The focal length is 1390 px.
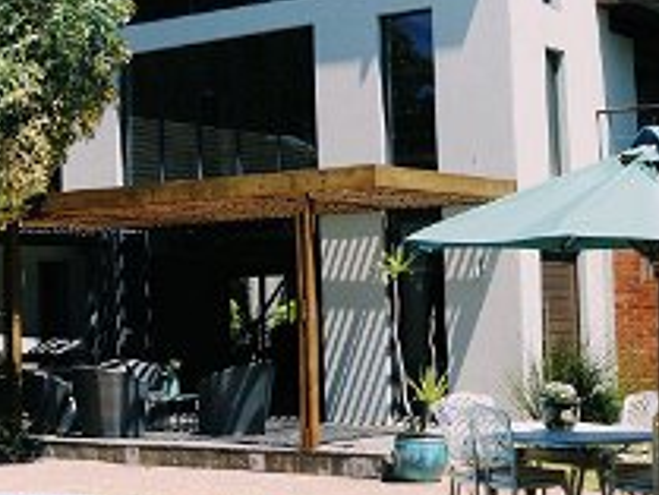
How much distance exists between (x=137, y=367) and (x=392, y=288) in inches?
148

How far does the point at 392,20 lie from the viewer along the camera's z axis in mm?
20236

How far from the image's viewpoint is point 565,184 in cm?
935

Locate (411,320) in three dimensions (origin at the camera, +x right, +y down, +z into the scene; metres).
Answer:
(1.11, 1.00, 19.82)

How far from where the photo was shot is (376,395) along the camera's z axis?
782 inches

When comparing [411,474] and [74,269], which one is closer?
[411,474]

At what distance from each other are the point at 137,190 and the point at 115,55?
1.71 metres

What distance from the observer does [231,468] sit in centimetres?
1651

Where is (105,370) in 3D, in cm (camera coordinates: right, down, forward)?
(-291, 160, 1794)

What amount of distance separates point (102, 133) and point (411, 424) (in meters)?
7.86

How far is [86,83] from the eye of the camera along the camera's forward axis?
1652 centimetres

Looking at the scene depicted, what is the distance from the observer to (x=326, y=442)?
55.2 feet

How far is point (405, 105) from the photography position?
20.1 m

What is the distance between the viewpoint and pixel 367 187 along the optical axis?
15.3 metres

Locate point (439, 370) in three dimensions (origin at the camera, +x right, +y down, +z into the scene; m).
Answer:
(1.49, 1.69, 19.77)

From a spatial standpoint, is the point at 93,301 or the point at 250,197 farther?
the point at 93,301

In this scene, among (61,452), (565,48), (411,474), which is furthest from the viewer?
(565,48)

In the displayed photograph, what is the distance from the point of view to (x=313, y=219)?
53.5 feet

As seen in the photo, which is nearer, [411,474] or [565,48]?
[411,474]

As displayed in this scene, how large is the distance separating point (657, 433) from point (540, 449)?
155cm

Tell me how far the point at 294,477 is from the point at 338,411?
14.3ft

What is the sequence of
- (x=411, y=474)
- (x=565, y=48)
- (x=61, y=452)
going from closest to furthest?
(x=411, y=474)
(x=61, y=452)
(x=565, y=48)

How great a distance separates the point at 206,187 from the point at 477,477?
21.1 ft
